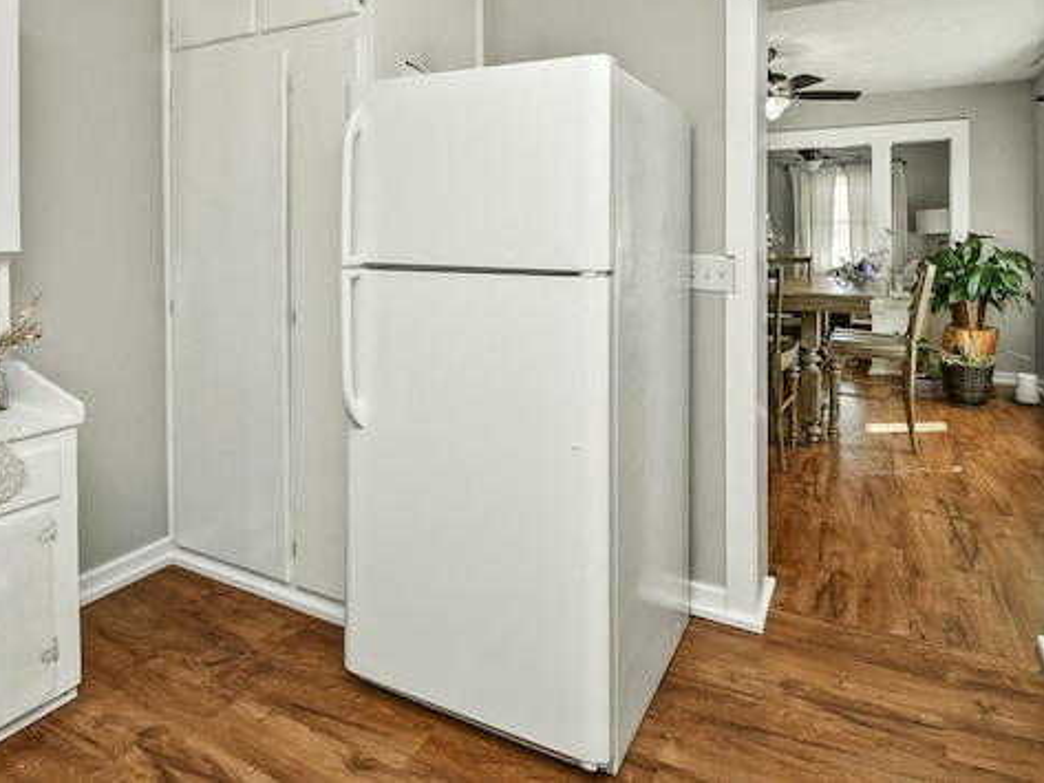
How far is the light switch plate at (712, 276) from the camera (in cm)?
242.0
